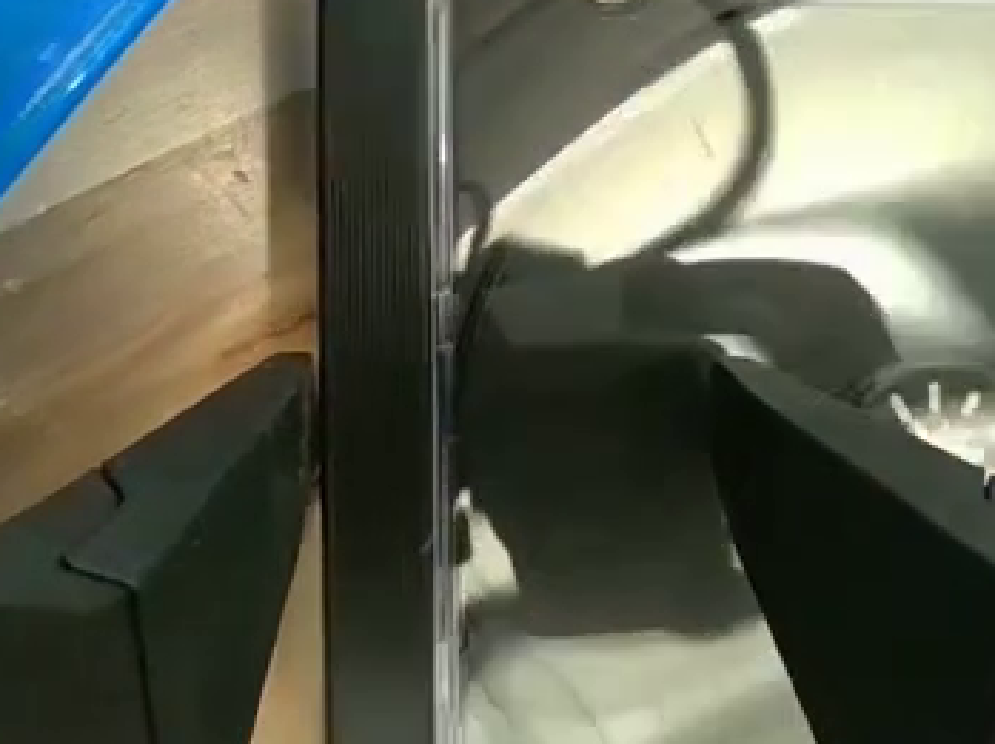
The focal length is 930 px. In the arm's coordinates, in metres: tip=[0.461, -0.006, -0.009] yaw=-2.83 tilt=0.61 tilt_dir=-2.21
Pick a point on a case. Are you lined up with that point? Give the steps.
Case: at (939, 181)
Spot straight below the gripper: (528, 405)
Gap right in the picture ≈ 0.045 m
Gap up in the picture ≈ 0.026 m
Picture right, in the arm's axes = (cos(yaw), sin(yaw)) = (cos(-2.83), sin(-2.83)) = (-0.952, -0.307)
Picture up, in the arm's axes = (-sin(yaw), cos(yaw)) = (0.307, -0.952)
Move = gap right * picture right + gap up * picture up = 0.045 * (-0.952, -0.307) + 0.026 * (0.307, -0.952) = (-0.035, -0.039) m
New position = tip + move = (0.461, -0.006) + (-0.035, -0.039) = (0.426, -0.045) m
Distance to move = sqrt((-0.035)^2 + (-0.039)^2) = 0.052 m
Lined up (within 0.02 m)? 0.052 >= 0.02, so no
